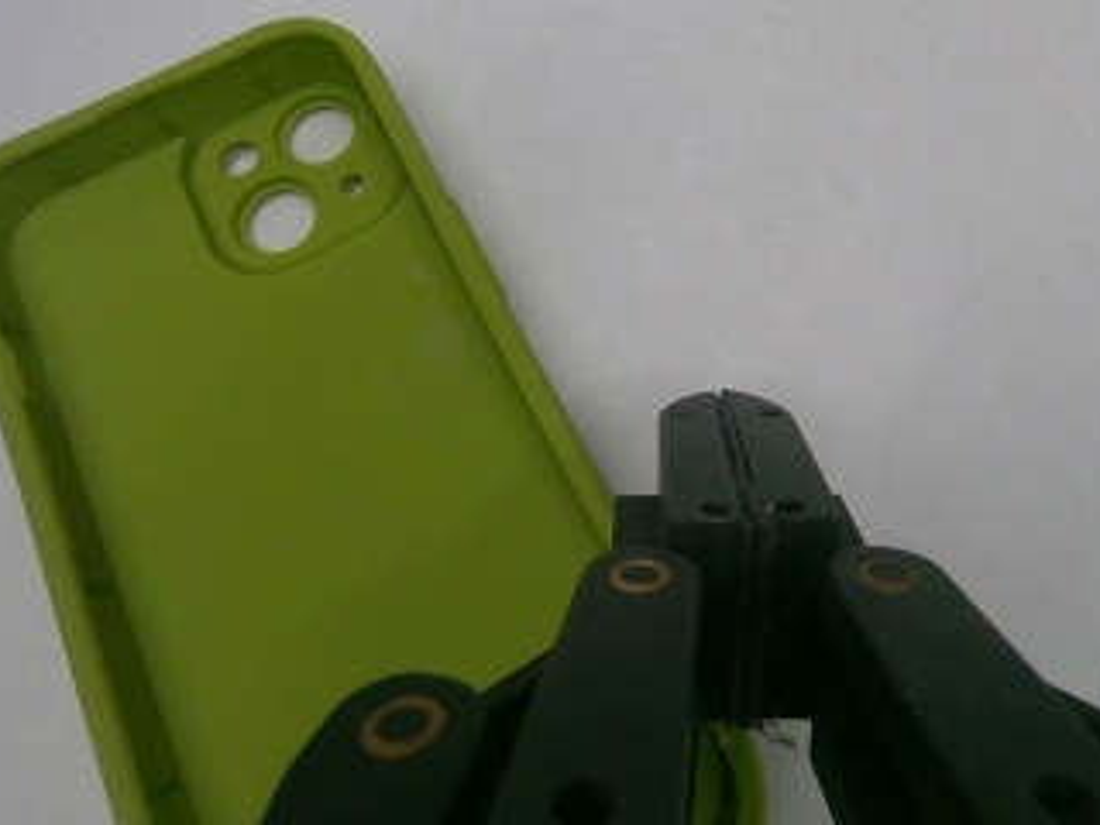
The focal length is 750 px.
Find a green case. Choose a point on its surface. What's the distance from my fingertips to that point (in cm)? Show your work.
Where the fingertips would meet: at (704, 460), depth ≈ 11.4 cm
Green case: at (317, 496), depth ≈ 11.6 cm
Forward = object depth − fingertip depth = 11.6 − 11.4 = 0.2 cm
Right of the fingertips ≈ -6.0 cm
Down from the fingertips ≈ 0.6 cm
Total distance = √(forward² + right² + down²) = √(0.2² + (-6.0)² + 0.6²) = 6.0 cm
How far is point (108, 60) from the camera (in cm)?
14.3
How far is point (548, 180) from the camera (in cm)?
13.2
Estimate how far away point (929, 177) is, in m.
0.129
